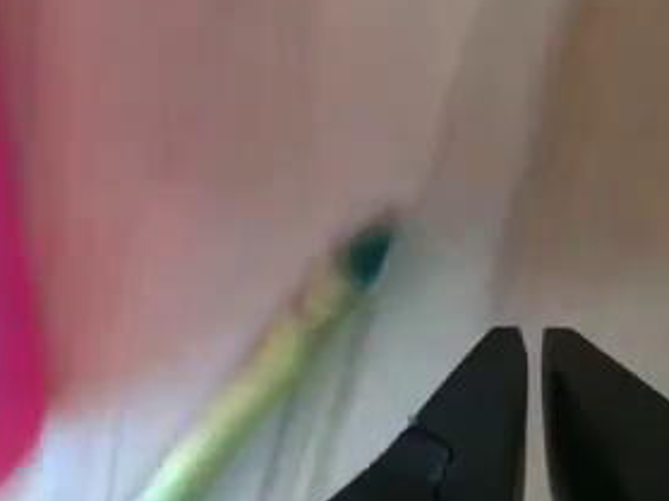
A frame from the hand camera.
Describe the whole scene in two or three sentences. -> A slim yellow-green stick with a dark green tip, resembling a pencil, runs diagonally up from the bottom of a blurry view. The pale surface around it has pinkish and brownish tints, and something bright pink is partly visible at the left edge. Two black gripper fingers reach in from the lower right.
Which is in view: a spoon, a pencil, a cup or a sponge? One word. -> Pencil
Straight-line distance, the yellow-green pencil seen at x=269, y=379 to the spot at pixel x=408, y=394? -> approx. 24 millimeters
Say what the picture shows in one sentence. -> A blurry close-up shows a yellow-green pencil-like stick with a dark green tip on a pale surface, with black gripper fingers at the lower right.
